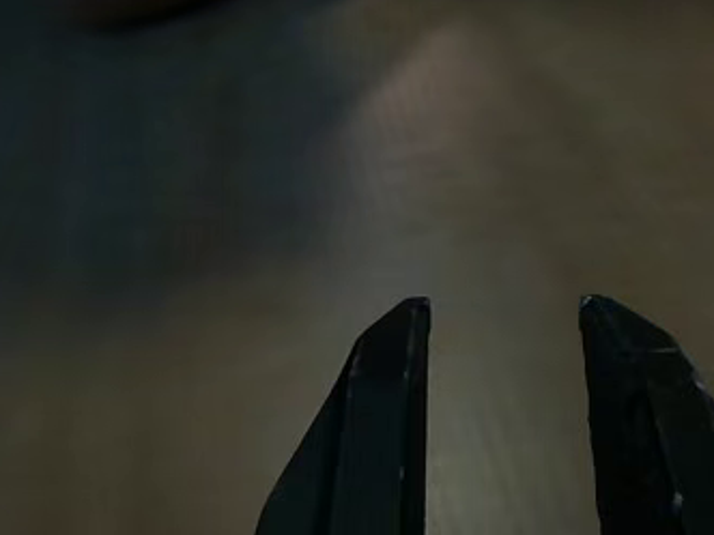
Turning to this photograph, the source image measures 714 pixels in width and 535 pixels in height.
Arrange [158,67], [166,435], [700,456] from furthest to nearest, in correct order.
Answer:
[158,67] > [166,435] > [700,456]

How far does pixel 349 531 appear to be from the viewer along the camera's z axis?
0.233 feet

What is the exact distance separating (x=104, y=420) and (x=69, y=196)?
7.2cm

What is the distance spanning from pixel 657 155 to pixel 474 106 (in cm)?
5.0

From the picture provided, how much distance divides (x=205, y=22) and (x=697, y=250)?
164mm

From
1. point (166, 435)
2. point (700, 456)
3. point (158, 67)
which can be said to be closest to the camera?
point (700, 456)

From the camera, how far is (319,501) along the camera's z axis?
2.97 inches

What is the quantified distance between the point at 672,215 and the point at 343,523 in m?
0.143

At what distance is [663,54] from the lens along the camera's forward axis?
0.732ft

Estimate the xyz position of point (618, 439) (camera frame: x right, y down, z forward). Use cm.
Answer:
(2.6, 1.7, 8.5)

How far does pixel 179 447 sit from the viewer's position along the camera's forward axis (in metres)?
0.177

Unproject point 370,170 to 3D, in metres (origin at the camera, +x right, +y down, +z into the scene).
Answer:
(0.004, -0.025, 0.217)

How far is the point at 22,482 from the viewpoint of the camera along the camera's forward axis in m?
0.179

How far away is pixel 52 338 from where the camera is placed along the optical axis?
20.2 centimetres

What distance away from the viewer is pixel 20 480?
0.588 feet

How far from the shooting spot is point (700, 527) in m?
0.068

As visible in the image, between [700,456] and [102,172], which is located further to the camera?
[102,172]

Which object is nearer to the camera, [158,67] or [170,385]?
[170,385]

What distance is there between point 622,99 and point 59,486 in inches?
6.26

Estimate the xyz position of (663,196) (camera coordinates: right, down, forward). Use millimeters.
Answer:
(72, -17, 194)

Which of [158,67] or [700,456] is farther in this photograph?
[158,67]

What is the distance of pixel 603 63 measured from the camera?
0.739 ft

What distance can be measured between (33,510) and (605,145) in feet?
0.492
